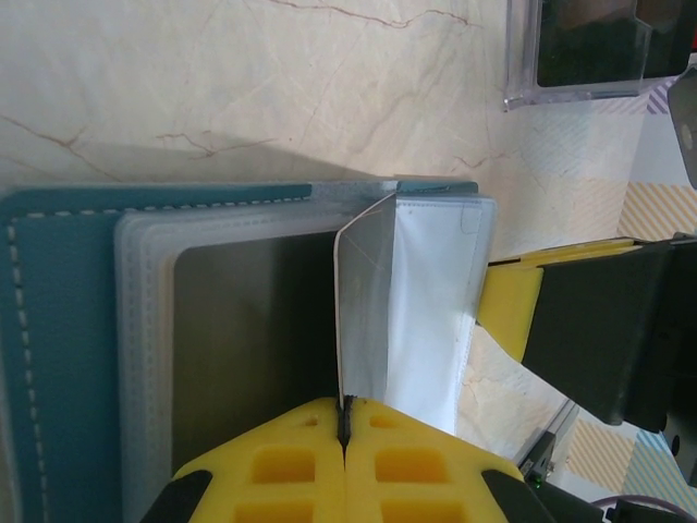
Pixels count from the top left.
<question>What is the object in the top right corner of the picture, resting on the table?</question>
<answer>A clear plastic case</answer>
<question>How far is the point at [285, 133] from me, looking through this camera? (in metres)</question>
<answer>The range from the camera to the point at [285, 133] is 0.094 meters.</answer>
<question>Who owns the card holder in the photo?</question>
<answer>The photo doesn't show who owns it, so I can't tell.</answer>
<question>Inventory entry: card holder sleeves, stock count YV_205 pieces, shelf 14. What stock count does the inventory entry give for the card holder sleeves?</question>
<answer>The stock count given is YV_205 pieces.</answer>
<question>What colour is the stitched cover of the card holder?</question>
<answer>Teal</answer>
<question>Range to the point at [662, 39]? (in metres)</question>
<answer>Seen from the camera, the point at [662, 39] lies at a depth of 0.157 meters.</answer>
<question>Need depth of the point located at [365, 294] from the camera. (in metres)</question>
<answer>From the lens, the point located at [365, 294] is about 0.115 meters away.</answer>
